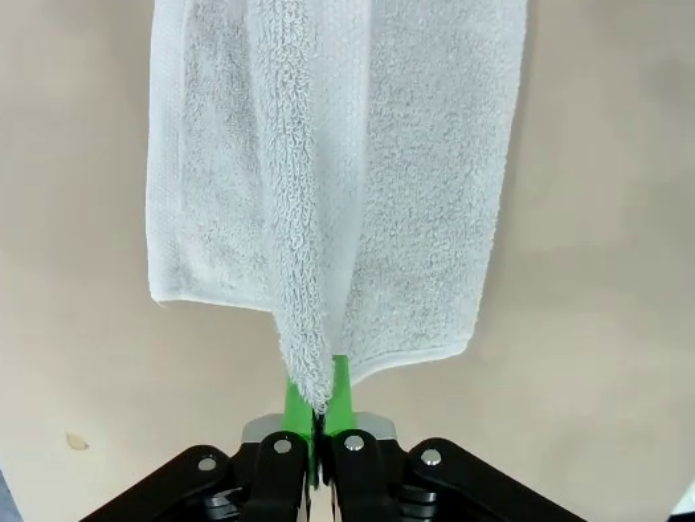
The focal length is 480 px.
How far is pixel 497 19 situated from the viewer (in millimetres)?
184

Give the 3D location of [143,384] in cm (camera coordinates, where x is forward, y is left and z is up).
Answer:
(27.1, 12.5, -7.7)

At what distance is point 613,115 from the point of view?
0.672ft

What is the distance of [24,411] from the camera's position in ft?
0.950

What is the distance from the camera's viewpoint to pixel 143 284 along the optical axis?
9.68 inches

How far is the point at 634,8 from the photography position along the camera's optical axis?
0.184 m

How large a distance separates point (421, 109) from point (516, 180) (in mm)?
60

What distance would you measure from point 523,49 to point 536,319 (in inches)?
5.47

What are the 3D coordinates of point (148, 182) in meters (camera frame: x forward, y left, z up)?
(0.223, 0.098, 0.039)

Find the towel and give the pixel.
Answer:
(334, 143)

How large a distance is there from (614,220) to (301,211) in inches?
7.02

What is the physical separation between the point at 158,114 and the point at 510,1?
0.170 m

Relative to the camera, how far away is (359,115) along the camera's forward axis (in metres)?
0.192

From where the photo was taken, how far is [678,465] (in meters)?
0.291

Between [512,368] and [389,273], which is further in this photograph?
[512,368]

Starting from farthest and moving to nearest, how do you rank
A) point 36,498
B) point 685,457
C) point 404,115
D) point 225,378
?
point 36,498 > point 685,457 > point 225,378 > point 404,115

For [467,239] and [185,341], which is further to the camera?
[185,341]

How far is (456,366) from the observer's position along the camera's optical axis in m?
0.258
